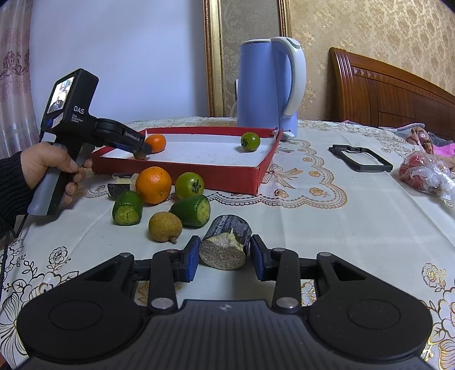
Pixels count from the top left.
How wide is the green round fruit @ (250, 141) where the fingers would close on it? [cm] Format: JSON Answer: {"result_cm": 3.4}
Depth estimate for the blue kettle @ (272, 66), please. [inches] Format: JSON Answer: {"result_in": 15.2}
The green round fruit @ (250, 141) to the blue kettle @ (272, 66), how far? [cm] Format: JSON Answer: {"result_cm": 18.6}
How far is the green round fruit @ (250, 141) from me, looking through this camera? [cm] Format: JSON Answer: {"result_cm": 36.2}
